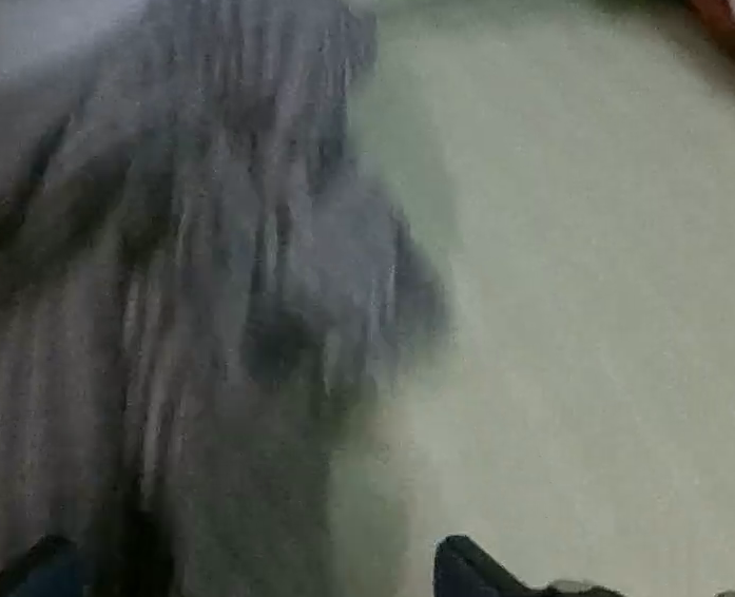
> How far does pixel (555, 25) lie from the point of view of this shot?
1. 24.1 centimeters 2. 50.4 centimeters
2
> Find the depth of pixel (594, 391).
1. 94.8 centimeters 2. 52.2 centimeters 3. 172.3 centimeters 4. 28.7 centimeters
4
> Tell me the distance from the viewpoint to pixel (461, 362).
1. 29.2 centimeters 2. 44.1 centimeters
1
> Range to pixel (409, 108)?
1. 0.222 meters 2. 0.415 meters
2
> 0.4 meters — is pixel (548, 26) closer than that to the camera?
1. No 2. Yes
1
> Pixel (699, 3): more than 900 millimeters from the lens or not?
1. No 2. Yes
1
